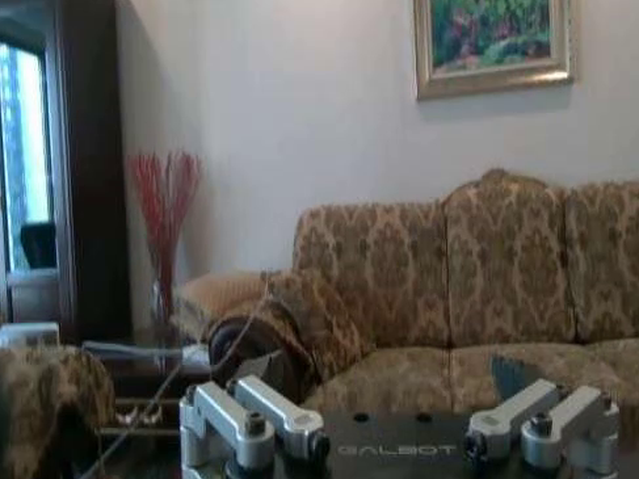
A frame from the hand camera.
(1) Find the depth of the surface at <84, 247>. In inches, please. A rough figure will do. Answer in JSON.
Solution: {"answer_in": 93}
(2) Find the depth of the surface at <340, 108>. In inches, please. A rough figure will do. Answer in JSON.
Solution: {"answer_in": 91}
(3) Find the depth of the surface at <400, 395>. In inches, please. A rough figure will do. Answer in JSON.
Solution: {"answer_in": 53}
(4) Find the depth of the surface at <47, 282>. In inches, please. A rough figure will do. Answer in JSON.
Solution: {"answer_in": 92}
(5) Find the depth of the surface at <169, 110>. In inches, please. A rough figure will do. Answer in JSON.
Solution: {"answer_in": 102}
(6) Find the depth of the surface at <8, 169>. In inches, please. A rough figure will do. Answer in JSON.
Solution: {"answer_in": 95}
